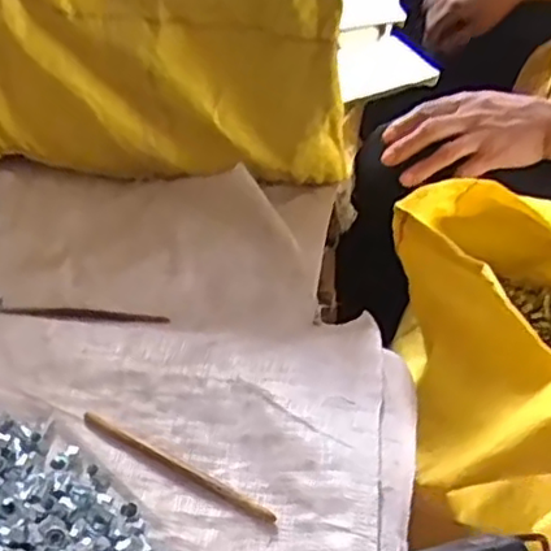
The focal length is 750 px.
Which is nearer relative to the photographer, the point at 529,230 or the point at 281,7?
the point at 281,7

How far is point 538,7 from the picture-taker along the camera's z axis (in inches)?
42.63

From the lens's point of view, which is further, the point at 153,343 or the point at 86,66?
the point at 86,66

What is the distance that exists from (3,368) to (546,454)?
36.9cm

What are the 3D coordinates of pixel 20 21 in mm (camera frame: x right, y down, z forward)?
(-191, -184, 597)

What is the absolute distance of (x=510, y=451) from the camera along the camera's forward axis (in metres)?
0.495

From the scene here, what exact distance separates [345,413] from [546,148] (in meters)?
0.389

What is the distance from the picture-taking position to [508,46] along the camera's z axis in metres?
1.127

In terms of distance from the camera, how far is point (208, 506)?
0.425 metres

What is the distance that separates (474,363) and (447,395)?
0.037 metres

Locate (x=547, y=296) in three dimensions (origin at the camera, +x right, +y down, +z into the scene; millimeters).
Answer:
(280, 27, 792)

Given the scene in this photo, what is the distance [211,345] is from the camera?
52.9 centimetres

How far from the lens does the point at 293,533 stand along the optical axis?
1.347 ft

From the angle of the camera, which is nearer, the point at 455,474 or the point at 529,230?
the point at 455,474

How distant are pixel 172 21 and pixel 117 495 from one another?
1.124 feet

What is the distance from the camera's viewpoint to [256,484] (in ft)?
1.437

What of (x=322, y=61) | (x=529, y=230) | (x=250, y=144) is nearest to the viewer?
(x=322, y=61)

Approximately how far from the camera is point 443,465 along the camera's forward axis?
55.9 centimetres

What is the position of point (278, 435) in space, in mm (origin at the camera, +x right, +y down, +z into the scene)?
(2, 102, 460)

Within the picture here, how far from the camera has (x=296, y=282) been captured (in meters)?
0.593

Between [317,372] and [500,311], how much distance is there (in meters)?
0.143

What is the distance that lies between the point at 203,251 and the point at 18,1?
0.223 m

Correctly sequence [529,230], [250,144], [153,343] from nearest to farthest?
[153,343]
[250,144]
[529,230]
